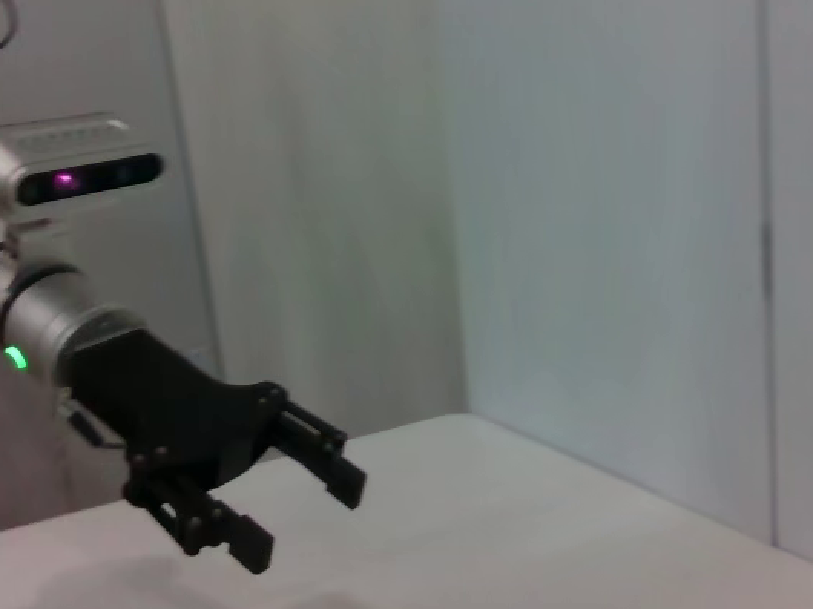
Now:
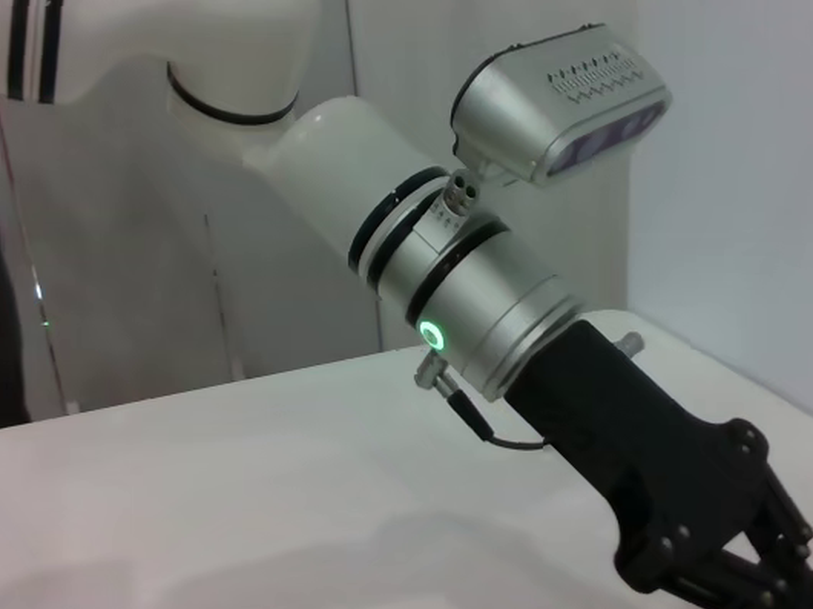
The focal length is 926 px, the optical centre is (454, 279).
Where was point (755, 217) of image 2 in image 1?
[565, 314]
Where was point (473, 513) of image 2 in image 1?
[334, 595]
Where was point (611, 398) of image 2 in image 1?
moved
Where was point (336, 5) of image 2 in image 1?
[178, 164]
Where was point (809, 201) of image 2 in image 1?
[604, 295]
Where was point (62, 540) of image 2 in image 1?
out of view
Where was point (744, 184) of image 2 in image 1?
[553, 287]
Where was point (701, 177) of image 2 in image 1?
[518, 285]
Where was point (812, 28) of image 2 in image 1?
[589, 154]
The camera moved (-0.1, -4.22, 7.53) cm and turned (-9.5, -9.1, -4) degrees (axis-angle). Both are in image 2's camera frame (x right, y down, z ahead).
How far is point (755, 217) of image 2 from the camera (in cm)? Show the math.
Same point in image 1: (565, 314)
Lens distortion: small
Without the rotation = (565, 314) rotated by (9.5, 9.1, 4) degrees = (723, 172)
Disparity in y = 172 - 217 = -45 px
Pixels from centre = 172 - 279 = -107 px
Depth = (focal length * move down - pixels from centre * move ahead) / disparity = (926 * (-4.22) - (-107) * 7.53) / (-45) = (-3907.72 - (-805.71)) / (-45) = -3102.01 / (-45) = 68.9 cm
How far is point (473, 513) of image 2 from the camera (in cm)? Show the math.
Same point in image 1: (334, 595)
Lens distortion: small
Without the rotation = (334, 595) rotated by (9.5, 9.1, 4) degrees = (468, 426)
Disparity in y = 426 - 513 = -87 px
Pixels from centre = 426 - 279 = 147 px
Depth = (focal length * move down - pixels from centre * move ahead) / disparity = (926 * (-4.22) - 147 * 7.53) / (-87) = (-3907.72 - 1106.91) / (-87) = -5014.63 / (-87) = 57.6 cm
